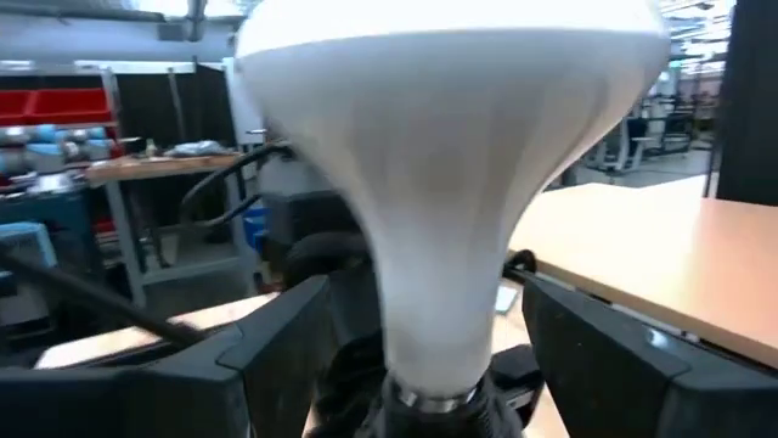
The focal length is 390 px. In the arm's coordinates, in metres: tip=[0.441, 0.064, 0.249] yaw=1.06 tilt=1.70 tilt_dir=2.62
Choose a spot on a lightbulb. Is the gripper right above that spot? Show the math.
Lightbulb: at (439, 97)
Going straight down, the gripper lands at: (432, 321)
Gap right in the picture ≈ 0.006 m
Gap up in the picture ≈ -0.024 m (as if seen from straight overhead; perspective puts the point's pixel above the landing spot)
Picture right, in the arm's axes = (cos(yaw), sin(yaw)) = (cos(1.06), sin(1.06)) = (0.489, 0.872)
Picture up, in the arm's axes = (-sin(yaw), cos(yaw)) = (-0.872, 0.489)
Move = gap right × picture right + gap up × picture up = 0.006 × (0.489, 0.872) + (-0.024) × (-0.872, 0.489) = (0.024, -0.007) m
Goal = tip + move = (0.441, 0.064) + (0.024, -0.007) = (0.465, 0.057) m
Distance to move = √(0.024² + (-0.007)²) = 0.025 m
Lined up (within 0.02 m)? 0.025 ≥ 0.02, so no
